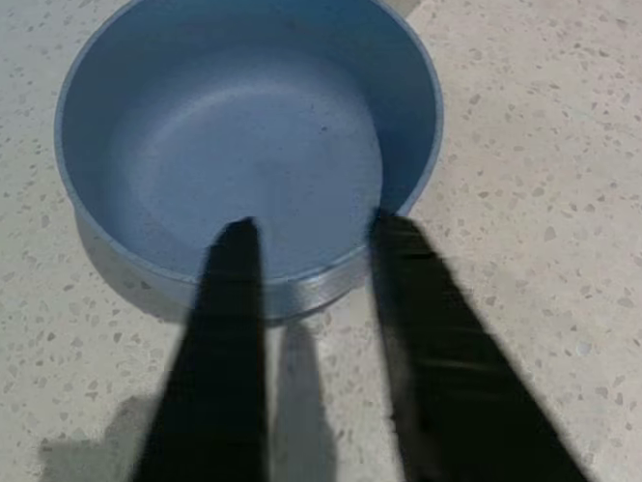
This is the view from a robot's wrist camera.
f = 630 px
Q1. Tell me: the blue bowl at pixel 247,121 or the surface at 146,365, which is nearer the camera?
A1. the surface at 146,365

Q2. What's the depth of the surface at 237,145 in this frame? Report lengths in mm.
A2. 243 mm

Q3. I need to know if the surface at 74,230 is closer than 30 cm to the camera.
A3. yes

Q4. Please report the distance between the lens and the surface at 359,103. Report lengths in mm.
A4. 241 mm

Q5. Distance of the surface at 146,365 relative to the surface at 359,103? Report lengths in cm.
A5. 12.4 cm

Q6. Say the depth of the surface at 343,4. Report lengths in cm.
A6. 22.0 cm

